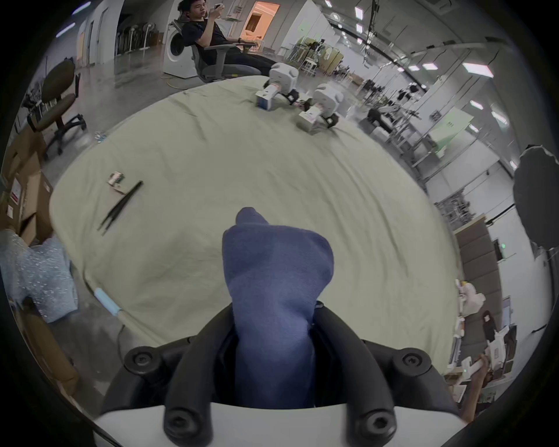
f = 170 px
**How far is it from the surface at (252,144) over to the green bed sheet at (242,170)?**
9.4 centimetres

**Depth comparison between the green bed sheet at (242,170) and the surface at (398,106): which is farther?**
the surface at (398,106)

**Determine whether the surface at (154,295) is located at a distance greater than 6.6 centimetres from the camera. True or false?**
true

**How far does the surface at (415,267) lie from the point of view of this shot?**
40.5 centimetres

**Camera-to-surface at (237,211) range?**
26.7 centimetres

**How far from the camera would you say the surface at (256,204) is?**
28.6 centimetres

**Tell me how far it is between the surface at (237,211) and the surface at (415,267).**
55.5 centimetres

